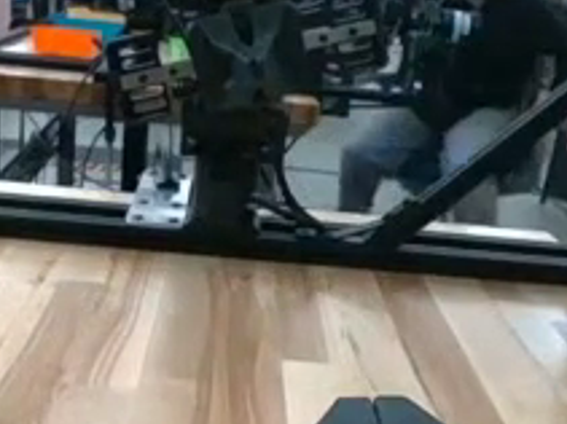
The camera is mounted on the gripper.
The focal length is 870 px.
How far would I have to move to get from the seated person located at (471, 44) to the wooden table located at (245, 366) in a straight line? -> My estimate is 1590 mm.
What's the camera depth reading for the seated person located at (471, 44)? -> 2005 mm from the camera.
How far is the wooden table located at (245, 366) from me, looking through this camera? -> The depth is 557 mm.
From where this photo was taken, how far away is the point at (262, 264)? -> It's about 750 mm away.
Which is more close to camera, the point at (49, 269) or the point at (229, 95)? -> the point at (229, 95)
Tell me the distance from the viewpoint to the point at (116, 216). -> I'd estimate 798 mm.
